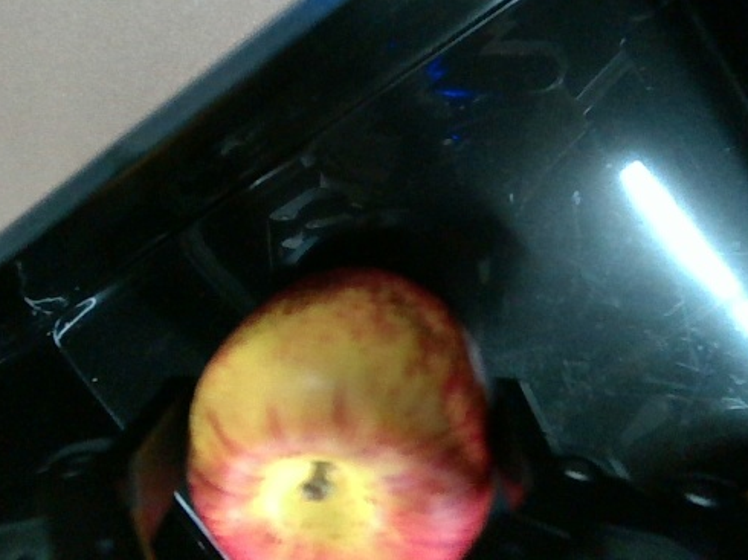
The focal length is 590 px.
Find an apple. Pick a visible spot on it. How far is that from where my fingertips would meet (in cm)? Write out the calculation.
Where the fingertips would meet: pixel (343, 424), depth ≈ 16.4 cm
Apple: pixel (339, 411), depth ≈ 12.1 cm
Forward = object depth - fingertip depth = 12.1 - 16.4 = -4.3 cm
Right of the fingertips ≈ 0.2 cm
Down from the fingertips ≈ -1.9 cm
Distance = √(forward² + right² + down²) = √((-4.3)² + 0.2² + (-1.9)²) = 4.7 cm
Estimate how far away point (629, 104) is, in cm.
15.9
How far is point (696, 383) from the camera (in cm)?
17.2
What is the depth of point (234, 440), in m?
0.126
